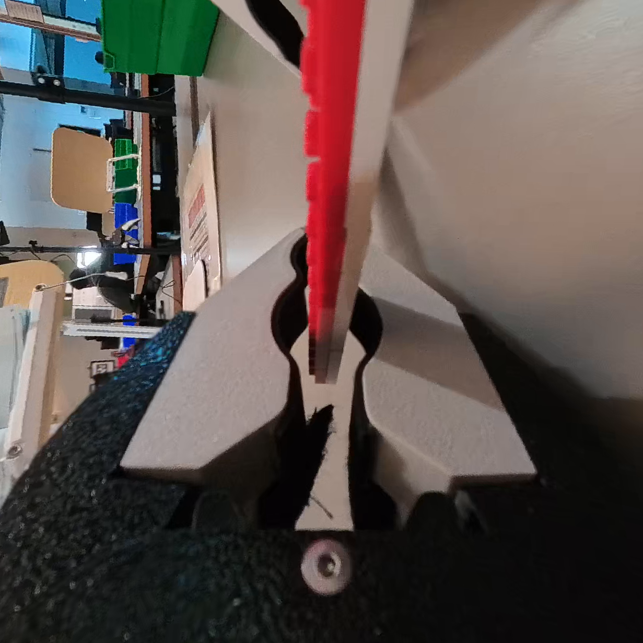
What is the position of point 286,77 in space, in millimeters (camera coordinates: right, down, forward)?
(-21, -147, 234)

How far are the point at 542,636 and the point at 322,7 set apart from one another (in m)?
0.068

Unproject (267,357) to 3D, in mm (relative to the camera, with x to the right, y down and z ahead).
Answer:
(-11, 6, 85)

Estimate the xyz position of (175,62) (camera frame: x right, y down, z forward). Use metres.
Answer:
(-0.158, -0.283, 0.424)

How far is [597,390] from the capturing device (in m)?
0.090

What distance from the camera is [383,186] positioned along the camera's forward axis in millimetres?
153

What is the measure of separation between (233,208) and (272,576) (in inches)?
13.03

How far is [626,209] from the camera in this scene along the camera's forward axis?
0.264 ft

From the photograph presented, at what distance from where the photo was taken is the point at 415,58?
0.430 feet

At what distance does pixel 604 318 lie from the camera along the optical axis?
8.7 centimetres

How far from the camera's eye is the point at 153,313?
3988mm

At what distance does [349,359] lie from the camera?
184mm

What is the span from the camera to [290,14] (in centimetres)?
14.3

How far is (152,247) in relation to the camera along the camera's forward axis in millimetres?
1618

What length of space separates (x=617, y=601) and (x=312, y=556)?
0.120 ft
